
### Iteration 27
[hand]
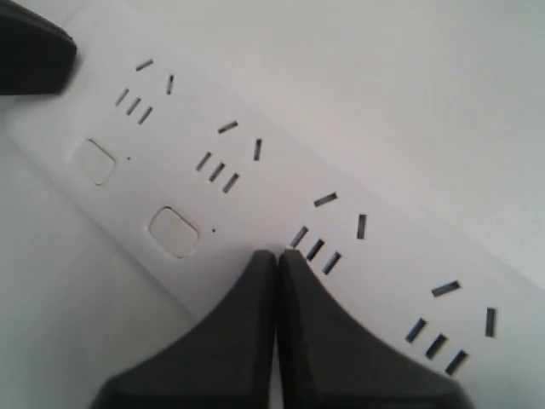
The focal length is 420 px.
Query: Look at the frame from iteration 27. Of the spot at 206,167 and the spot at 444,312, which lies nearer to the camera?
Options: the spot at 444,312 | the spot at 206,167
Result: the spot at 444,312
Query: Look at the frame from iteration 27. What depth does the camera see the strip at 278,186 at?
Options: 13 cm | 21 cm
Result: 13 cm

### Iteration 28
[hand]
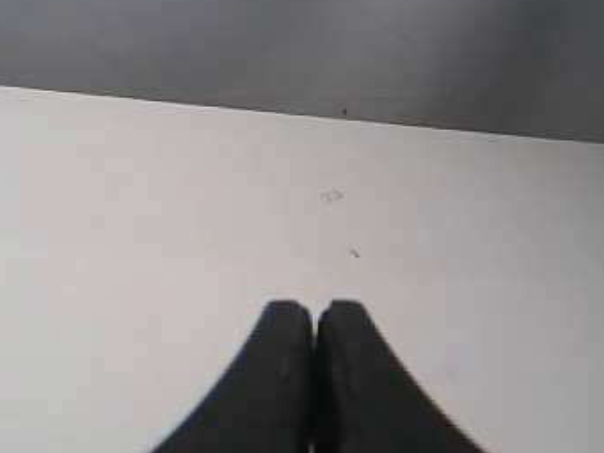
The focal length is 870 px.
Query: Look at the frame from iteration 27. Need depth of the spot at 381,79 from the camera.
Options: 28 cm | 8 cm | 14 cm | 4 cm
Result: 14 cm
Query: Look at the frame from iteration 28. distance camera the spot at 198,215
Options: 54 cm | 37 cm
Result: 54 cm
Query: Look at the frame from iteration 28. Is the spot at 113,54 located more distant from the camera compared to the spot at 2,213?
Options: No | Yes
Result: Yes
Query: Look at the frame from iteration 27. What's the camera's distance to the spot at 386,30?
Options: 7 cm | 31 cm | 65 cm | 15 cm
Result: 15 cm
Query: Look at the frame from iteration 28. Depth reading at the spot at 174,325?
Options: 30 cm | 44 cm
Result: 44 cm
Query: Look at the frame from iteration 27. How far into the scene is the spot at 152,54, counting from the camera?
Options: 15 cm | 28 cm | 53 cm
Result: 15 cm
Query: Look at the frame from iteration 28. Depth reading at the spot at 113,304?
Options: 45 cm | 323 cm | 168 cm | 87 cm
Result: 45 cm
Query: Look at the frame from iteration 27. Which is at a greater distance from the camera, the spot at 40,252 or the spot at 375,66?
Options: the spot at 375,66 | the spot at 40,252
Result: the spot at 40,252
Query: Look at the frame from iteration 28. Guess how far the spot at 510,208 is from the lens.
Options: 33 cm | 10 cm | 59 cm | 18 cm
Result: 59 cm
